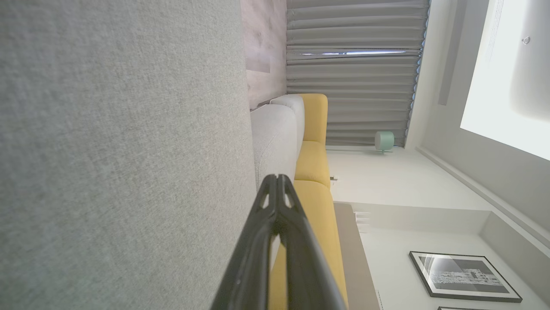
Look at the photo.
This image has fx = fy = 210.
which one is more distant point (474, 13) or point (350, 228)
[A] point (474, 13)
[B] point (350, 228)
A
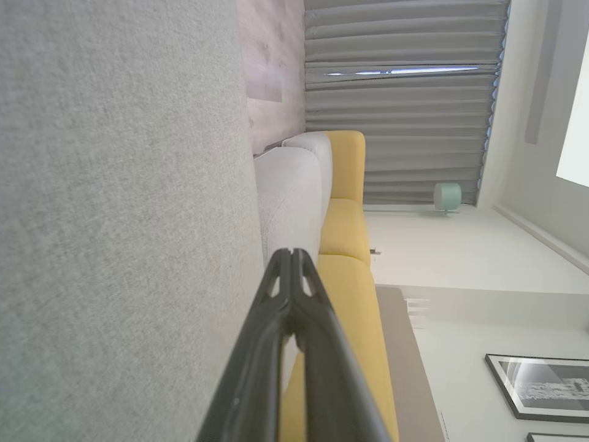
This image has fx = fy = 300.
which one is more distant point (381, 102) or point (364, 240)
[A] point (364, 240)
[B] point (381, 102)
B
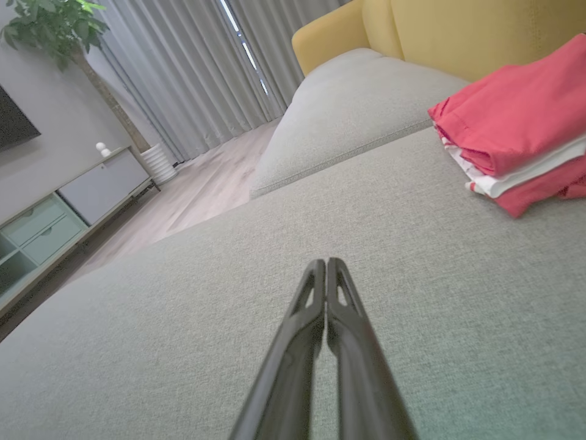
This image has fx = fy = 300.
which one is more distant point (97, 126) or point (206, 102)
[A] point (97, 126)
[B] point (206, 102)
B
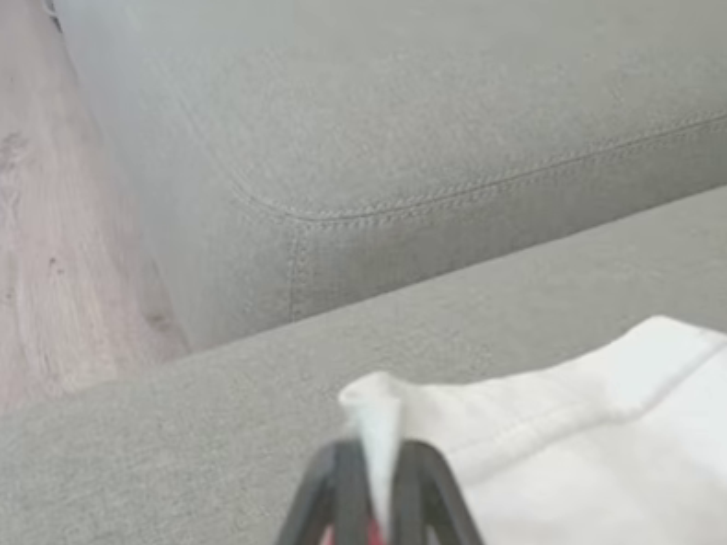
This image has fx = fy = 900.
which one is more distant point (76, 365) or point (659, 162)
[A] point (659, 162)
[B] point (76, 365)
B
